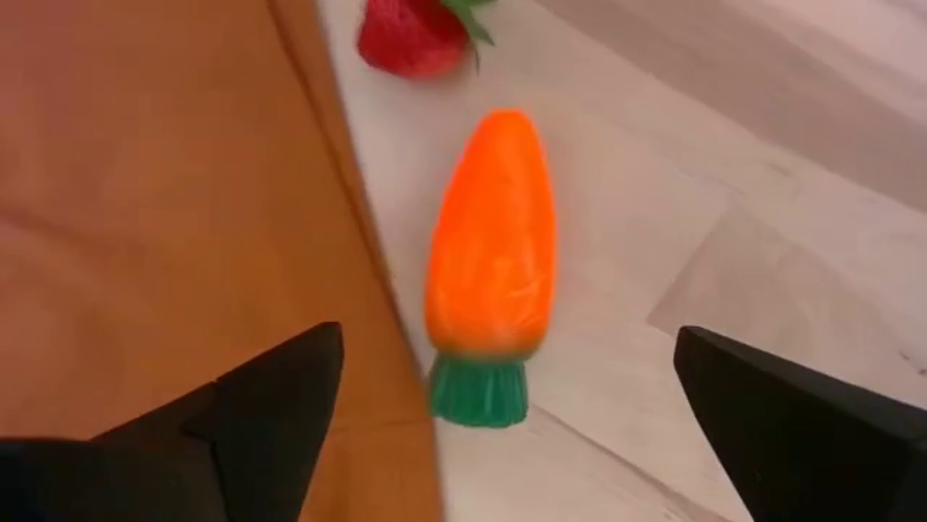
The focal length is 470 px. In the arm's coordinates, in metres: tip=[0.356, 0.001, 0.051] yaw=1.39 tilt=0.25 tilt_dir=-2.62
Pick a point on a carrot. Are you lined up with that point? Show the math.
Carrot: pixel (493, 268)
Going straight down, the gripper lands at: (510, 323)
Error right in the picture ≈ -0.005 m
Error up in the picture ≈ 0.015 m
Picture right, in the arm's axes = (cos(yaw), sin(yaw)) = (cos(1.39), sin(1.39)) = (0.180, 0.984)
Picture up, in the arm's axes = (-sin(yaw), cos(yaw)) = (-0.984, 0.180)
Move = error right × picture right + error up × picture up = -0.005 × (0.180, 0.984) + 0.015 × (-0.984, 0.180) = (-0.016, -0.002) m
Target = tip + move = (0.356, 0.001) + (-0.016, -0.002) = (0.340, -0.001) m
Length of the move = √((-0.016)² + (-0.002)²) = 0.016 m
Lined up (within 0.02 m)? 0.016 < 0.02, so yes
